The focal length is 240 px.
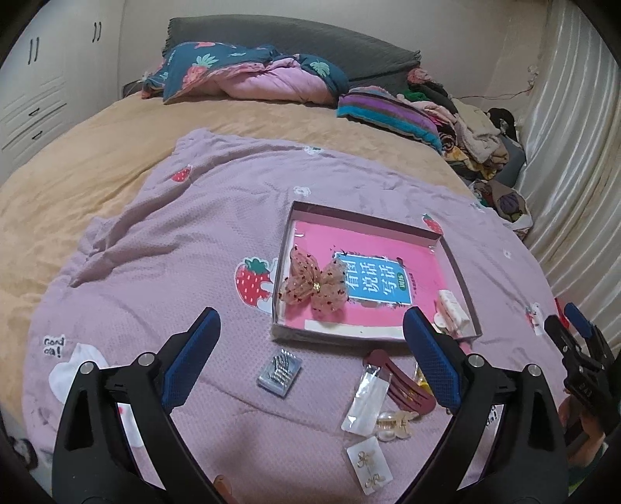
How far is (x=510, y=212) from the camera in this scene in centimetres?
118.2

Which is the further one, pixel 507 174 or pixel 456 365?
pixel 507 174

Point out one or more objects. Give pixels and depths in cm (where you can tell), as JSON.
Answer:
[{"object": "cream clip", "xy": [452, 306], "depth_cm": 29.7}, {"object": "tray", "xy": [454, 270], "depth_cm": 37.4}, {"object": "quilt", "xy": [175, 240], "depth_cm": 30.7}, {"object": "maroon clip", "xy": [400, 382], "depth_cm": 23.6}, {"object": "mesh bow", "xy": [315, 283]}]

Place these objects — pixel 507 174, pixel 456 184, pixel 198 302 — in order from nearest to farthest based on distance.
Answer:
pixel 198 302
pixel 456 184
pixel 507 174

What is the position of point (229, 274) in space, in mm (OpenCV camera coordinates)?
(-106, 36, 300)

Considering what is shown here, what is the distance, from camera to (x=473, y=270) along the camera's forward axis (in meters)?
0.42

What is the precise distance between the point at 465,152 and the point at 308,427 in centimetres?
189.4

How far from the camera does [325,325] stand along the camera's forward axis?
0.28m

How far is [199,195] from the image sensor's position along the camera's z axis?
1.230 ft

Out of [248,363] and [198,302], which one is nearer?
[248,363]

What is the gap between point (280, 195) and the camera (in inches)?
17.23

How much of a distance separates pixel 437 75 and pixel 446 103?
468 millimetres

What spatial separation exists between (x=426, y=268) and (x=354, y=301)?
0.18 metres

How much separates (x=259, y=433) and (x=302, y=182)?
0.45 meters

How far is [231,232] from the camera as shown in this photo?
34.3 cm

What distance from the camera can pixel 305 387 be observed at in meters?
0.22

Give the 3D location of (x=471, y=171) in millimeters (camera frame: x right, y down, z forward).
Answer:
(1231, -579, 1454)

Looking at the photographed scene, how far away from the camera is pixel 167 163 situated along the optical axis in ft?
1.48
